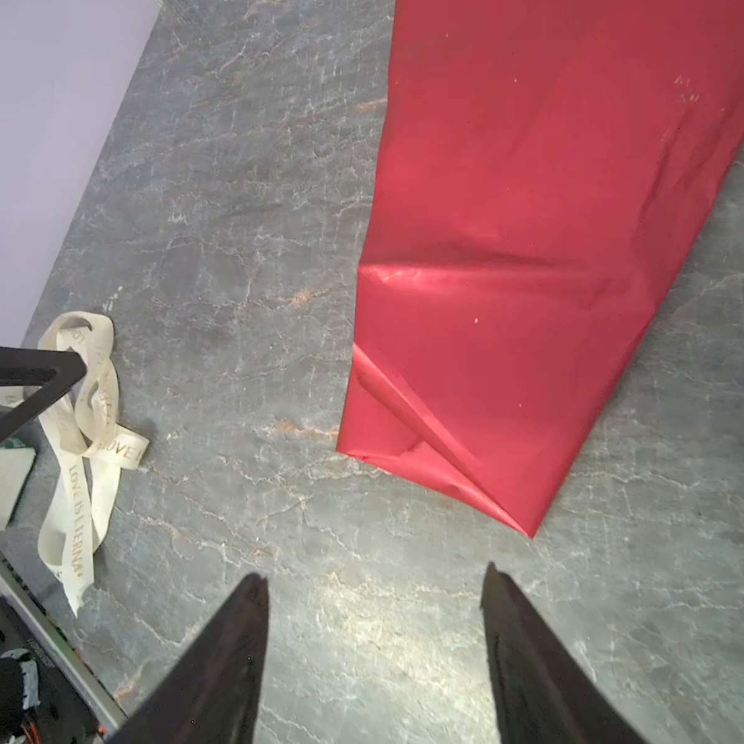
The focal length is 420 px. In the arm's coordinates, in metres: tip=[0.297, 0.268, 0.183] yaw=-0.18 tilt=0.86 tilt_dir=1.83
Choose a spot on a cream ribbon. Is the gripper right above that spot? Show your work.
Cream ribbon: pixel (72, 531)
Going straight down, the gripper lands at: (501, 530)
Error right in the picture ≈ -0.395 m
Error up in the picture ≈ -0.010 m
Picture right, in the arm's axes = (cos(yaw), sin(yaw)) = (cos(-0.18), sin(-0.18)) = (0.984, -0.179)
Picture up, in the arm's axes = (-sin(yaw), cos(yaw)) = (0.179, 0.984)
Move = error right * picture right + error up * picture up = -0.395 * (0.984, -0.179) + (-0.010) * (0.179, 0.984) = (-0.390, 0.061) m
New position = tip + move = (0.297, 0.268) + (-0.390, 0.061) = (-0.093, 0.329) m
Distance to move = sqrt((-0.390)^2 + 0.061^2) = 0.395 m
Lined up (within 0.02 m)? 0.395 >= 0.02, so no
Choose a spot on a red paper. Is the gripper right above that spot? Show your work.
Red paper: pixel (568, 119)
Going straight down, the gripper lands at: (501, 530)
Error right in the picture ≈ 0.064 m
Error up in the picture ≈ 0.198 m
Picture right, in the arm's axes = (cos(yaw), sin(yaw)) = (cos(-0.18), sin(-0.18)) = (0.984, -0.179)
Picture up, in the arm's axes = (-sin(yaw), cos(yaw)) = (0.179, 0.984)
Move = error right * picture right + error up * picture up = 0.064 * (0.984, -0.179) + 0.198 * (0.179, 0.984) = (0.098, 0.183) m
New position = tip + move = (0.297, 0.268) + (0.098, 0.183) = (0.395, 0.451) m
Distance to move = sqrt(0.098^2 + 0.183^2) = 0.208 m
Lined up (within 0.02 m)? 0.208 >= 0.02, so no
